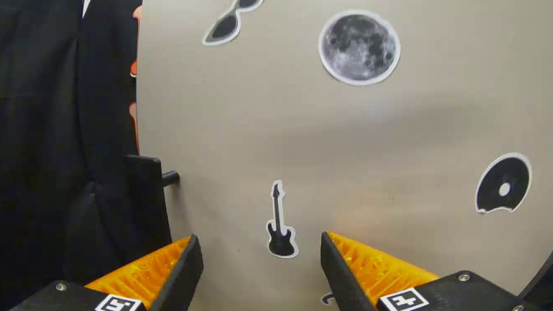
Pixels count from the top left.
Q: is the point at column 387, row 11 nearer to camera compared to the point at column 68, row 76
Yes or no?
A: Yes
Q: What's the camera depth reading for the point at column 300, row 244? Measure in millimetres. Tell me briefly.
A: It's about 157 mm away.
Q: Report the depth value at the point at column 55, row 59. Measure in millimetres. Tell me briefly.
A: The point at column 55, row 59 sits about 676 mm away.
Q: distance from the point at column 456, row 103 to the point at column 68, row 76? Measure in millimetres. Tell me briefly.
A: I'd say 1038 mm.
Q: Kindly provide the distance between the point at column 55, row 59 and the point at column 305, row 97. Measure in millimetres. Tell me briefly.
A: It's about 1051 mm.
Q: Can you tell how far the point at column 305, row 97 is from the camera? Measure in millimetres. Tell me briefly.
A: I'd say 141 mm.
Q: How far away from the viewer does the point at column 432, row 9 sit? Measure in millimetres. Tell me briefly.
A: Maybe 112 mm.
